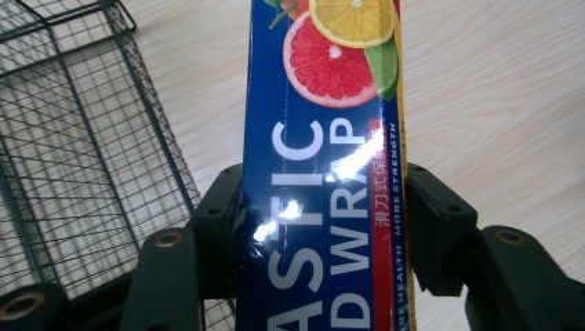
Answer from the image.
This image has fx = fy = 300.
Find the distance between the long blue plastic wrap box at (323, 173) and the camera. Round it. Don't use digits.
three inches
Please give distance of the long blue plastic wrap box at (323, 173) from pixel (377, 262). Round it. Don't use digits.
one inch
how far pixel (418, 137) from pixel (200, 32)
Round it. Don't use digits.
ten inches
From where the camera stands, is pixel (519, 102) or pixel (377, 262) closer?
pixel (377, 262)
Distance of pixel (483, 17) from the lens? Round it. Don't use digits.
fourteen inches
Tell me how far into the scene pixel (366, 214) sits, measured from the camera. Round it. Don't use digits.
three inches
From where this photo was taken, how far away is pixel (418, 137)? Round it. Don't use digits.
thirteen inches
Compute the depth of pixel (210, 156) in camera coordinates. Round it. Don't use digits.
twelve inches
